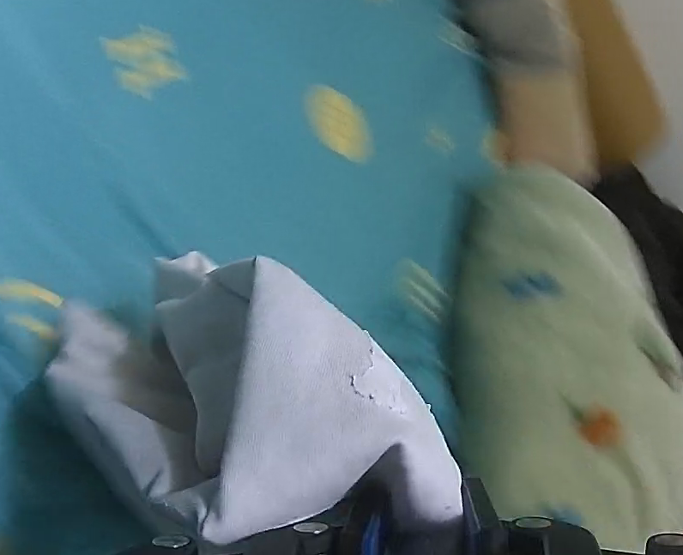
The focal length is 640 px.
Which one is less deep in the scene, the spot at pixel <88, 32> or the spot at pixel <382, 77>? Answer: spot at pixel <88, 32>
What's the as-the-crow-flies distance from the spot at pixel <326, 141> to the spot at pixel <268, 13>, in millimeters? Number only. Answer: 126
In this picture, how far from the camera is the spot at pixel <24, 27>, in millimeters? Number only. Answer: 329
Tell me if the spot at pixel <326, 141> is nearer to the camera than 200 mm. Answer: no
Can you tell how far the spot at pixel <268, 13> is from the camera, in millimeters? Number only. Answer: 519
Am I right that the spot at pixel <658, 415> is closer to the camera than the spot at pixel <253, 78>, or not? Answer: no
